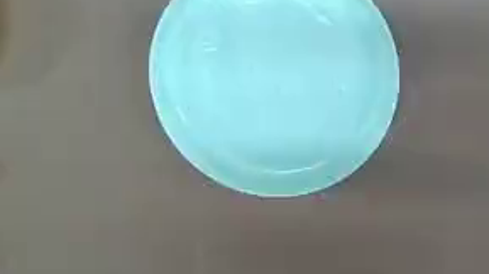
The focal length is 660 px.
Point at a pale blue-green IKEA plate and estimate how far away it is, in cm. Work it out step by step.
Pixel: (273, 51)
Opposite edges: (149, 73), (398, 73)
Size in the image = 398 − 149 = 249 px
Real size ≈ 18.4 cm
Distance = focal length × real size ÷ size in the image = 660 × 18.4 ÷ 249 = 48.8 cm
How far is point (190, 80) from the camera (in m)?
0.50
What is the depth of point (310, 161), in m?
0.52
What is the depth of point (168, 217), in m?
0.54
